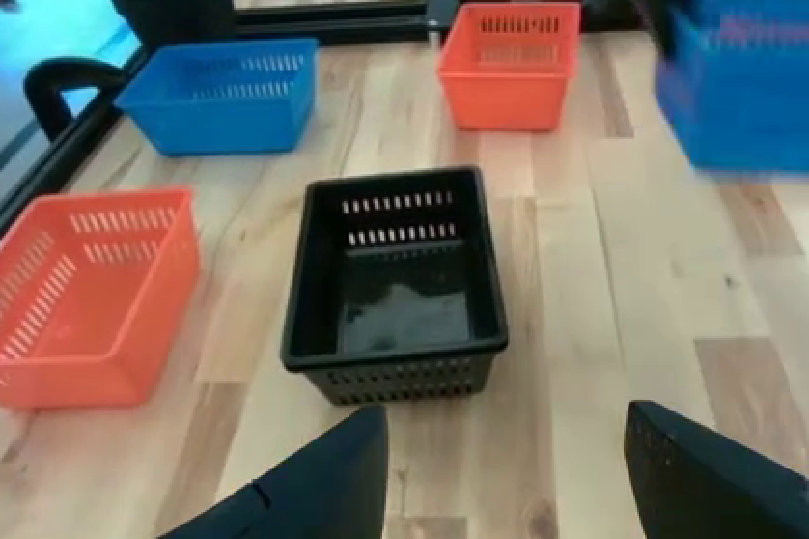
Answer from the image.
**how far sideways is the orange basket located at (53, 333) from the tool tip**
270mm to the left, more or less.

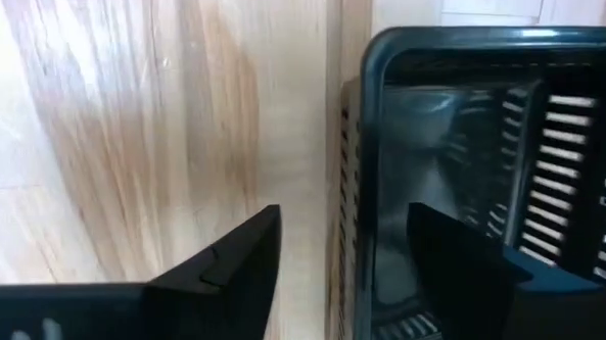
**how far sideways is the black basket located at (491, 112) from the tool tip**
62mm to the right, more or less.

